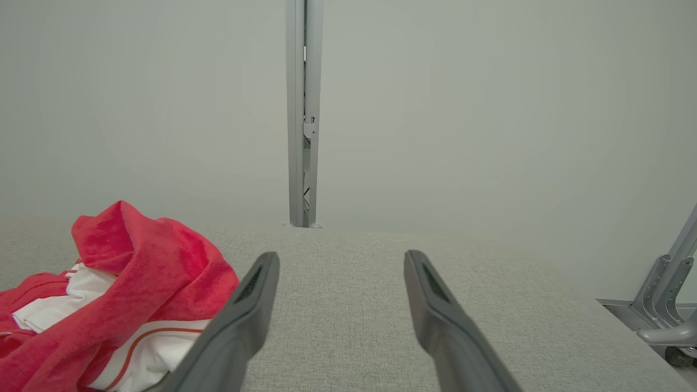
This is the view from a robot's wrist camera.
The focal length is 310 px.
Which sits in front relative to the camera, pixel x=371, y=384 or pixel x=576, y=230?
pixel x=371, y=384
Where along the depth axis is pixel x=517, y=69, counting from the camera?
about 706 millimeters
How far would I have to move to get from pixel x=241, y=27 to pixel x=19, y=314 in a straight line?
about 629 millimeters
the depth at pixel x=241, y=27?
about 668 millimeters
